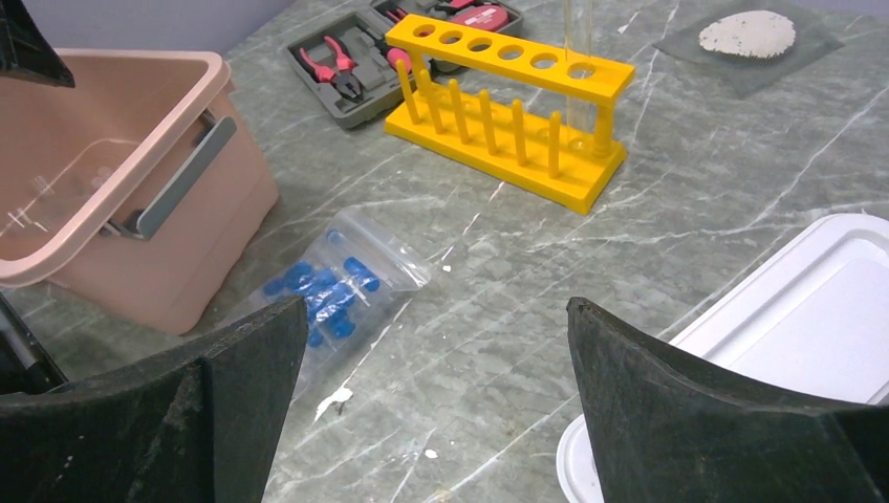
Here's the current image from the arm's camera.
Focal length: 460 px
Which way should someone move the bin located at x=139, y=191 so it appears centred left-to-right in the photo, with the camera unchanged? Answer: right
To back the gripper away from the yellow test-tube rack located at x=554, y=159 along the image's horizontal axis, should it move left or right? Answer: left
